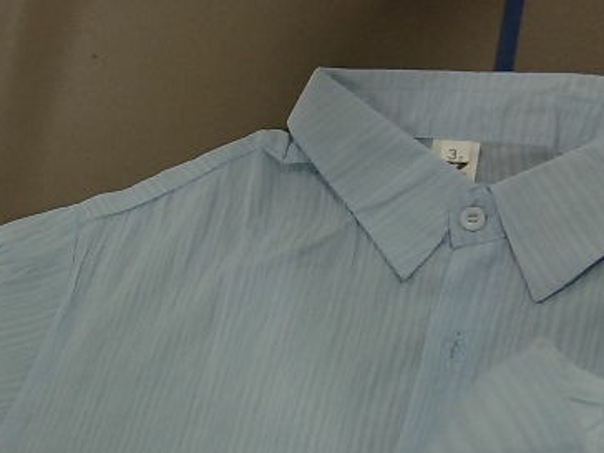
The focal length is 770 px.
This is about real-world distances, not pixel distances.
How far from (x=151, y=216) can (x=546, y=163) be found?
0.759 ft

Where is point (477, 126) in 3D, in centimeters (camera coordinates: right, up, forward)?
(9.2, 5.2, 42.1)

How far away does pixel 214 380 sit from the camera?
43.0 cm

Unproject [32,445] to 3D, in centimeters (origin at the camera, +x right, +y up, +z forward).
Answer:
(-16.7, -13.6, 45.8)

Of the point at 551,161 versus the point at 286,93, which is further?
the point at 286,93

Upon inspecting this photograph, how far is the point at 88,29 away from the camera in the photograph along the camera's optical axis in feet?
1.771

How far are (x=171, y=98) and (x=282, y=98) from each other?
7.9 cm

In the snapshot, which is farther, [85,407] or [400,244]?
[85,407]

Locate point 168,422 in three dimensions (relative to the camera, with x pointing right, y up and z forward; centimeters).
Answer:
(-7.7, -11.3, 43.2)

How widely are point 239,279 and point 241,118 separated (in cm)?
10.2

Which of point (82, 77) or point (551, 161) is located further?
point (82, 77)

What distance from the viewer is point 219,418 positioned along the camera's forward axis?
1.385 feet

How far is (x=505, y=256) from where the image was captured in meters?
0.398

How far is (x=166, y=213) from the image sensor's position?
1.558 ft

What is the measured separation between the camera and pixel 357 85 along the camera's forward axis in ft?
1.479

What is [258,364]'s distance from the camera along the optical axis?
1.392ft

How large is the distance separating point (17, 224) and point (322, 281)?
22.5cm

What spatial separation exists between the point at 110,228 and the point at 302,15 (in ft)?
0.589

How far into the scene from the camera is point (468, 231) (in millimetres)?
406

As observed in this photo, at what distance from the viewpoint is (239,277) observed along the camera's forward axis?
44.4cm

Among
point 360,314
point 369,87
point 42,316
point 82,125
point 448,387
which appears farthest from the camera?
point 82,125

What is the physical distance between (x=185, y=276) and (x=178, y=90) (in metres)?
0.125

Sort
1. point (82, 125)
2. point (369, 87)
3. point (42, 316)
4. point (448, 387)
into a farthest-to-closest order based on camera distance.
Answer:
point (82, 125) → point (42, 316) → point (369, 87) → point (448, 387)
